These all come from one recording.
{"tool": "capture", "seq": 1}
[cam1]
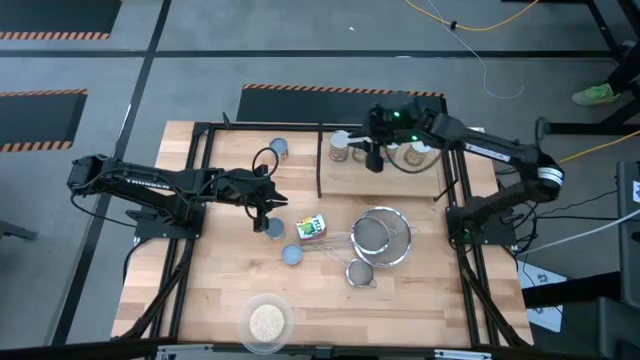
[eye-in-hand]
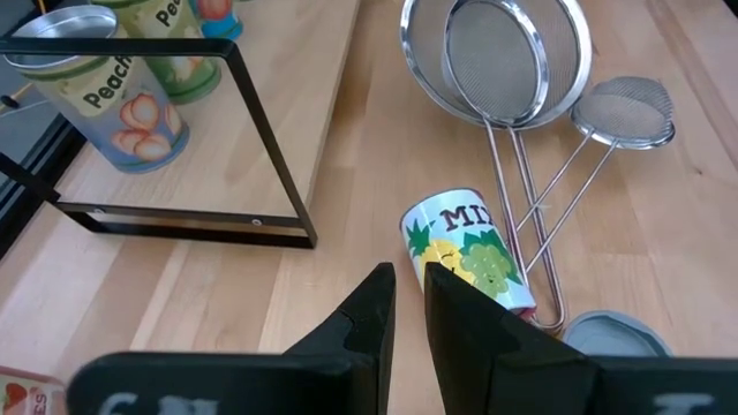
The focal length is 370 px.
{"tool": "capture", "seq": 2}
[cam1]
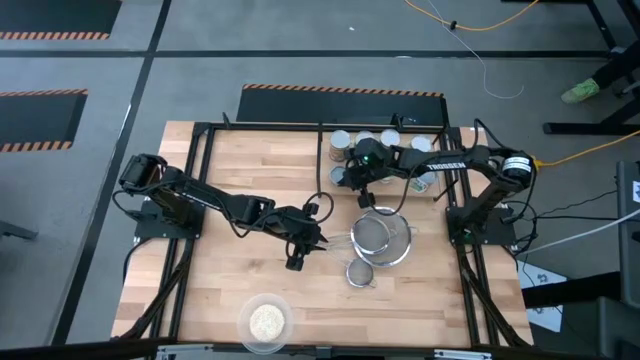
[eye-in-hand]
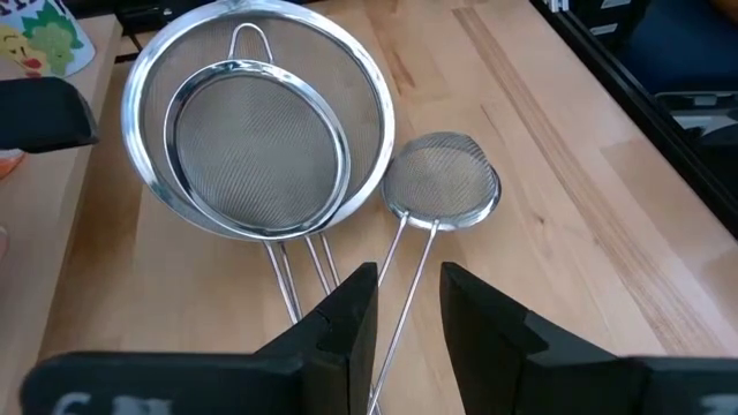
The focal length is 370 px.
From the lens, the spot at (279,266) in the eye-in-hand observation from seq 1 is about 29.4 centimetres away.
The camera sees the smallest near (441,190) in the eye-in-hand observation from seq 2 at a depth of 24.8 centimetres.
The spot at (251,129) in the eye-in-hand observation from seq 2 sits 24.6 centimetres from the camera.
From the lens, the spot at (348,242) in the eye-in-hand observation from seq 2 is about 27.1 centimetres away.
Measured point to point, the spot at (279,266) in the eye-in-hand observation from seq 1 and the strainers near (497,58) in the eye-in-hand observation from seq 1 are 26.1 centimetres apart.
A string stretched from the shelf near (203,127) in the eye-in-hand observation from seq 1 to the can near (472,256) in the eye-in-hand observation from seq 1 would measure 25.0 centimetres.
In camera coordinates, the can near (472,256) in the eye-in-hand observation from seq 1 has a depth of 22.3 centimetres.
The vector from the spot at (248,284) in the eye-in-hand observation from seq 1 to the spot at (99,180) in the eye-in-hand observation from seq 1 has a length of 14.9 centimetres.
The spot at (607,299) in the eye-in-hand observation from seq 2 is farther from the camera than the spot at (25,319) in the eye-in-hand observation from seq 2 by 3.5 centimetres.
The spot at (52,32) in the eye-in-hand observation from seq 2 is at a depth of 29.6 centimetres.
